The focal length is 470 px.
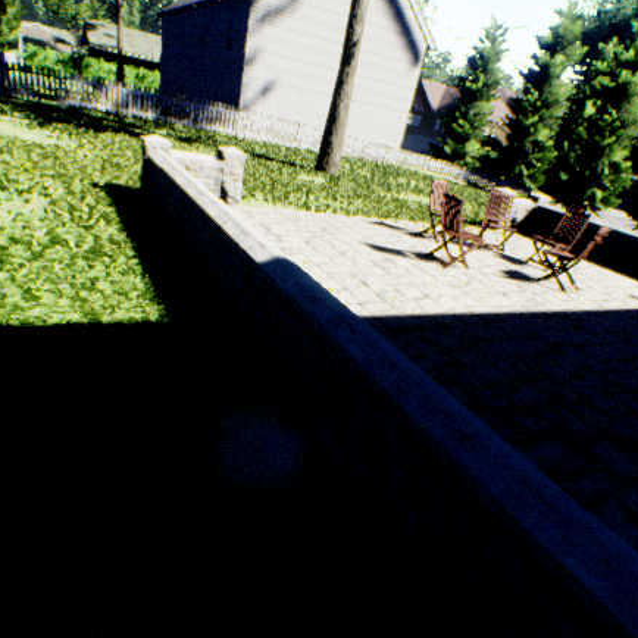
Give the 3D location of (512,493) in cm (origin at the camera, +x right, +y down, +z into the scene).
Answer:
(77, 70, 186)

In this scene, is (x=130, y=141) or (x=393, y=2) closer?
(x=130, y=141)

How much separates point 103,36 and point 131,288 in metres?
52.5

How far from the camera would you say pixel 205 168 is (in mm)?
8607

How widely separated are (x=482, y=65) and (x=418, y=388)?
39.3m

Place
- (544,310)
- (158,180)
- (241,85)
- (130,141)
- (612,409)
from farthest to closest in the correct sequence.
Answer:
(241,85) → (130,141) → (158,180) → (544,310) → (612,409)

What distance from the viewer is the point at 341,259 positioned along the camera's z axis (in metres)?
7.36

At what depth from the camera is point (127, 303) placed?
445 centimetres

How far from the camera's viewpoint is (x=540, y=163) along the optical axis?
107 feet

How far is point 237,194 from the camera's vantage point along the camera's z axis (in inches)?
356

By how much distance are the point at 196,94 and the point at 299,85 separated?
905 centimetres

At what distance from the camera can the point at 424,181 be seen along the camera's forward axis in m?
21.0

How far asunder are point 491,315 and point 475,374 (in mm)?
1973

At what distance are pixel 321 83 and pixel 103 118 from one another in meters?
11.5

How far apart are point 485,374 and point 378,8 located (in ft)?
85.2

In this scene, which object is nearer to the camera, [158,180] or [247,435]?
[247,435]

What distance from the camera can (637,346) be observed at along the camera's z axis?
640cm

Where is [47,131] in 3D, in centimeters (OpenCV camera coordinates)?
(-773, -530, 1346)

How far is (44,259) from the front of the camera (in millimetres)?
5199

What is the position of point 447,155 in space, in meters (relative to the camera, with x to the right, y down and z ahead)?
(9.85, -12.51, 37.43)

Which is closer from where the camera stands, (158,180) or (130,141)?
(158,180)

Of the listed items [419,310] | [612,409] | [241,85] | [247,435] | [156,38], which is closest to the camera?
[247,435]

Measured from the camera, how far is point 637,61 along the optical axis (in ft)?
85.5
